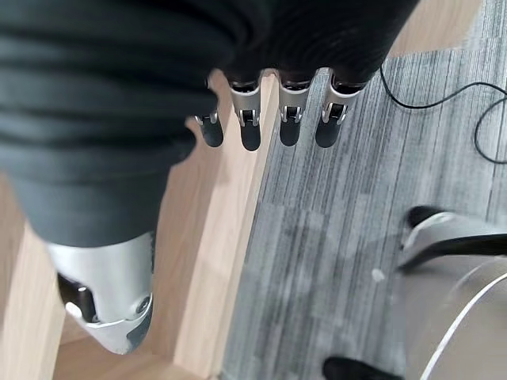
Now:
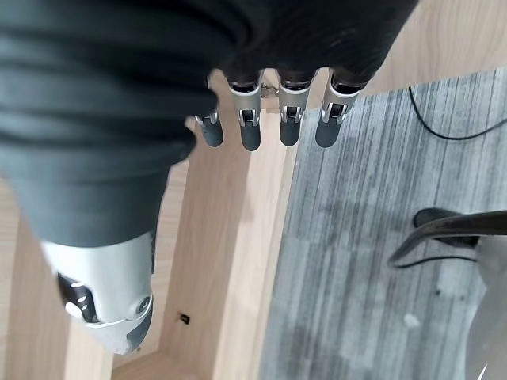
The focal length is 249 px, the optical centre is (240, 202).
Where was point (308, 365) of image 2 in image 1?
[278, 331]
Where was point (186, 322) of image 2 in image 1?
hidden
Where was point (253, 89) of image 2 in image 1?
on the gripper
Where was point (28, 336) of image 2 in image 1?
out of view
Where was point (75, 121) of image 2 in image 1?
on the gripper
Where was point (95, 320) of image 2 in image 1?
on the gripper
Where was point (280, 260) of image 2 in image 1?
[254, 227]
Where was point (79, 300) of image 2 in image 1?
on the gripper
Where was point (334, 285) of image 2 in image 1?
[307, 247]
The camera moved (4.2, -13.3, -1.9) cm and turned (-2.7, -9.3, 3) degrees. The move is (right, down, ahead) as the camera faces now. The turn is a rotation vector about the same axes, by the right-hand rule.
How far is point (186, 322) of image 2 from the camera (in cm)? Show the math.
In image 1: hidden, so can't triangulate
Depth by eye ≈ 76.1 cm
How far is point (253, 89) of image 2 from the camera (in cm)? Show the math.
In image 1: it moves with the camera, so can't triangulate
Depth by eye ≈ 12.0 cm
